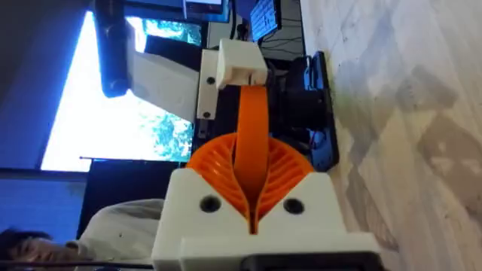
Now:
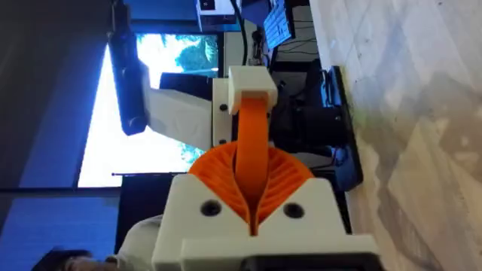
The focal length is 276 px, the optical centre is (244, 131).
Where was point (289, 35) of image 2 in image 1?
[275, 26]
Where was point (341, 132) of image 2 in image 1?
[321, 114]
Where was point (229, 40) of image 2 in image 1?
[213, 31]
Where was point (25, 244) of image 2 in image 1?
out of view
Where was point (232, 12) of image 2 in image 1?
[218, 2]
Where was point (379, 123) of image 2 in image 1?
[360, 104]
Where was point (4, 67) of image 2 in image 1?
out of view
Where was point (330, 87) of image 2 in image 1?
[313, 72]
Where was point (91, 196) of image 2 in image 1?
[55, 180]
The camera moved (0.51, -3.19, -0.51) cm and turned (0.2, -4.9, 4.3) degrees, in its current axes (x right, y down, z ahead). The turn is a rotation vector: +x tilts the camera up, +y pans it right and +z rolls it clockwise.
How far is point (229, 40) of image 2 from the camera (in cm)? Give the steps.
Same point in image 1: (213, 31)
Lens distortion: small
Without the rotation = (213, 31) rotated by (-0.2, 4.9, -4.3) degrees = (229, 34)
Disparity in y = 34 - 40 = -6 px, too small to triangulate
Depth: about 186.3 cm
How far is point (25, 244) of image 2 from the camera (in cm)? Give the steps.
Same point in image 1: out of view, so can't triangulate
Depth: about 137.7 cm
